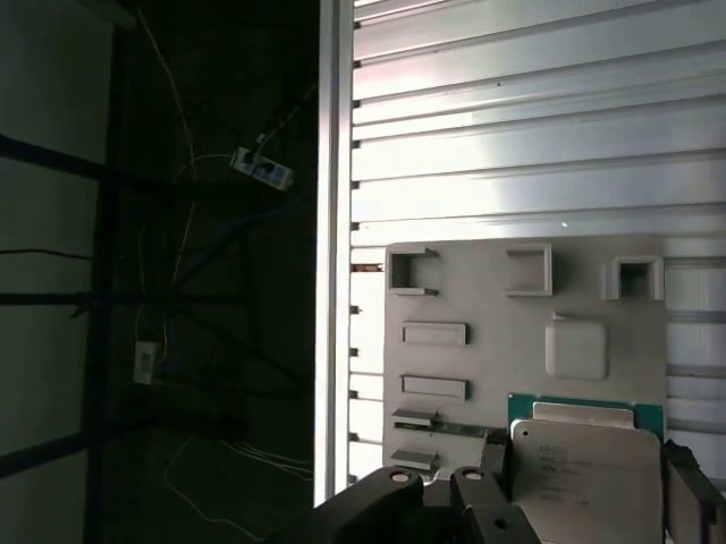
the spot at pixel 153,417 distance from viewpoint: 148.0 cm
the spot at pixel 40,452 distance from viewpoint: 133.9 cm
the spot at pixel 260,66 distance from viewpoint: 136.1 cm
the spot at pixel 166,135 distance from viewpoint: 147.4 cm
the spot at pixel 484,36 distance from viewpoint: 35.5 cm
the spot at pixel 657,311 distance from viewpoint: 30.5 cm
